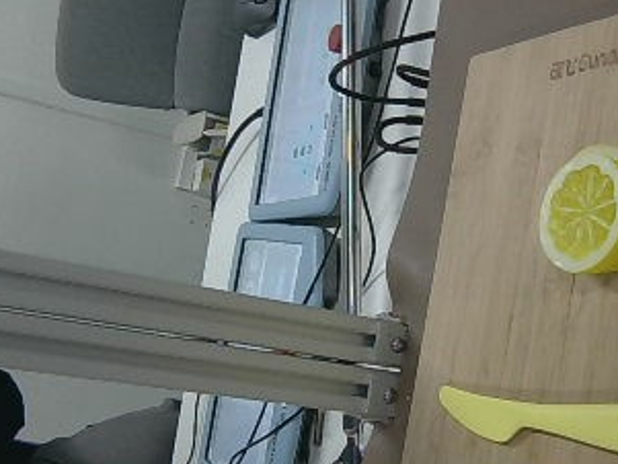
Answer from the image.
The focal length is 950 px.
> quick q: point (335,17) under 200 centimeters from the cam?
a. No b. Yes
b
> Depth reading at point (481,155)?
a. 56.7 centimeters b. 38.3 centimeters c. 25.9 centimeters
a
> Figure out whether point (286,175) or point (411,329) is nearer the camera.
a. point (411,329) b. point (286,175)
a
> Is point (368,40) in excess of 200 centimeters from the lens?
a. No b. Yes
a
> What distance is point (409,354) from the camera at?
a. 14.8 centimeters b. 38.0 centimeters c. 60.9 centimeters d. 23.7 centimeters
c
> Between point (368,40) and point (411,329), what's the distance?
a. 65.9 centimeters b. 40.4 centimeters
b
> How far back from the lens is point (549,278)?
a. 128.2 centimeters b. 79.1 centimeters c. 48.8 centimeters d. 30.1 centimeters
c
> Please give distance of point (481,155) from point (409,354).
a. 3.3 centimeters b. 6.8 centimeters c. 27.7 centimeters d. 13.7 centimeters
d
